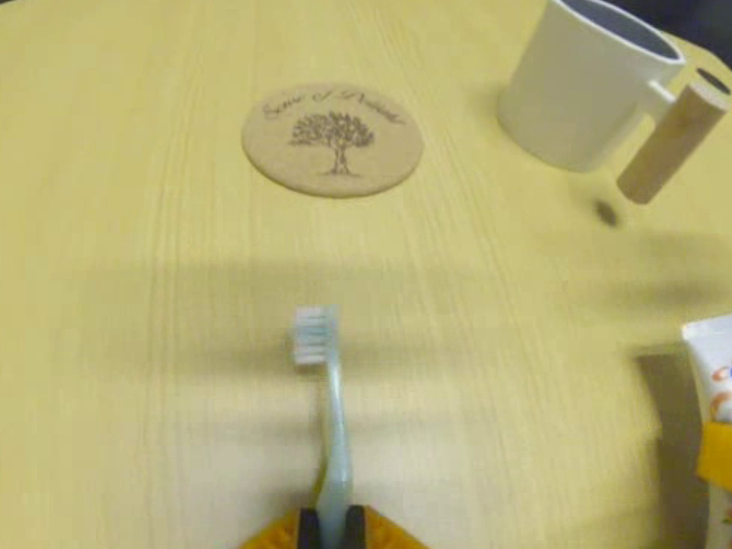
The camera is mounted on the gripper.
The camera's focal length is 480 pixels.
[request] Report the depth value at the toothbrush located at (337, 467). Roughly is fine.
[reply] 5 in.
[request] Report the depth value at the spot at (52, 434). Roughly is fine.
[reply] 5 in.
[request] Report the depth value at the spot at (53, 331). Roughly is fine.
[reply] 6 in.
